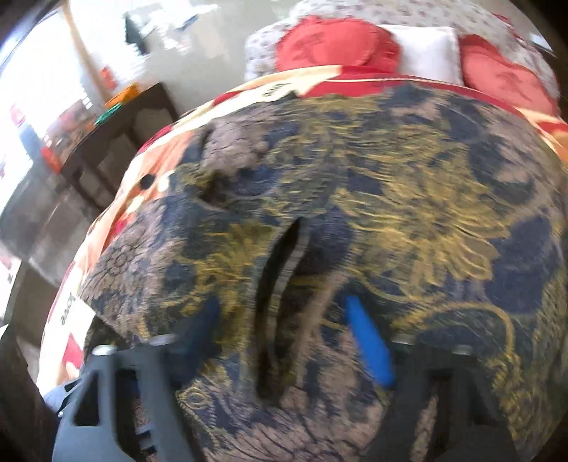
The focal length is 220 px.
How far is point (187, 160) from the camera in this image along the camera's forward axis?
0.685ft

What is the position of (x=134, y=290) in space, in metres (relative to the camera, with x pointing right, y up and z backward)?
(-0.108, -0.038, -0.127)

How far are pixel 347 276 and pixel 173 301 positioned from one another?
0.108 metres

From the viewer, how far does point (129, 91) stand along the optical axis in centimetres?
100.5

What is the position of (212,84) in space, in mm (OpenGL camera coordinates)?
(-475, 1007, -1108)

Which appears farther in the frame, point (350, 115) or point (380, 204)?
point (350, 115)

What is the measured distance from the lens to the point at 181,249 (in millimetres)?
137

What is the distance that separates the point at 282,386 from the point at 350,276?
71 mm

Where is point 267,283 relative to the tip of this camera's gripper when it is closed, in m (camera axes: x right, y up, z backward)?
(-0.011, 0.011, 0.007)

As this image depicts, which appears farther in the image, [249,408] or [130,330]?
[130,330]

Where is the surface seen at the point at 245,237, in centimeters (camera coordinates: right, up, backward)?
(-2.7, 0.1, -14.8)

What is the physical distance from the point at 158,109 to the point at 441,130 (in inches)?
70.57

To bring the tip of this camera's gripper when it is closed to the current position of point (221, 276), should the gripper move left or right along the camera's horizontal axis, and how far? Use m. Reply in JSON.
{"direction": "left", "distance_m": 0.042}

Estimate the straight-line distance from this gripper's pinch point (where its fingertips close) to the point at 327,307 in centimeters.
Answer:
2.7

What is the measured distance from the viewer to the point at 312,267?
13.0 cm

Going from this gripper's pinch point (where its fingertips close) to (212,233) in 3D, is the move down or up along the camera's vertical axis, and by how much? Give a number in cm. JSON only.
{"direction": "up", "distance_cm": 4.0}

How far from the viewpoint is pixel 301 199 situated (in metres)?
0.150

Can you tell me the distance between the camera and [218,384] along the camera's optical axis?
0.341 feet

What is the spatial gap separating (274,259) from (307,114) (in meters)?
0.126

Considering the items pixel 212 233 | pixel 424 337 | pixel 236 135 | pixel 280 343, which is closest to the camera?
pixel 424 337

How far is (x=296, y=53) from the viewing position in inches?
18.58

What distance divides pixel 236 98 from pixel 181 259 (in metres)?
0.260

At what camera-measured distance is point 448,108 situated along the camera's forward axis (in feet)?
0.380

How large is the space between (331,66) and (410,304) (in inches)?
16.03

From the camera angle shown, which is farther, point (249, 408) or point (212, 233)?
point (212, 233)

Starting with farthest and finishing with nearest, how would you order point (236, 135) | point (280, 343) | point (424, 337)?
point (236, 135)
point (280, 343)
point (424, 337)

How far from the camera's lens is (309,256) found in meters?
0.134
